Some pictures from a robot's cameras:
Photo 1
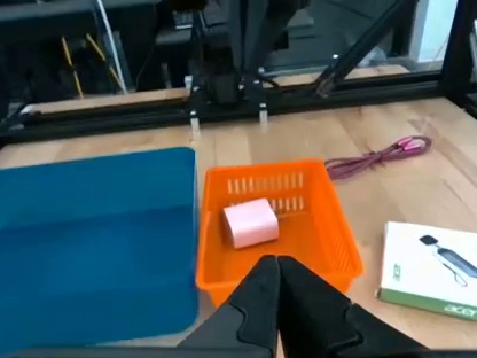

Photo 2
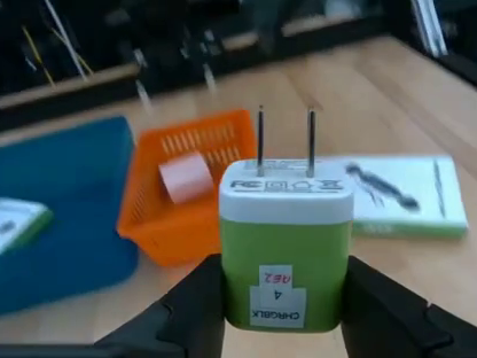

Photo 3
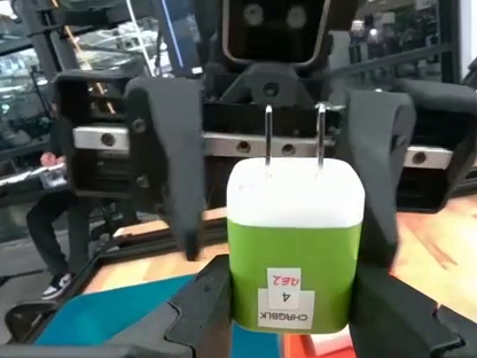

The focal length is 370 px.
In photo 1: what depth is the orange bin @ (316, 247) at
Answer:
Estimated at 33.9 cm.
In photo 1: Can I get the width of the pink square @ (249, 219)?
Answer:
4.5 cm
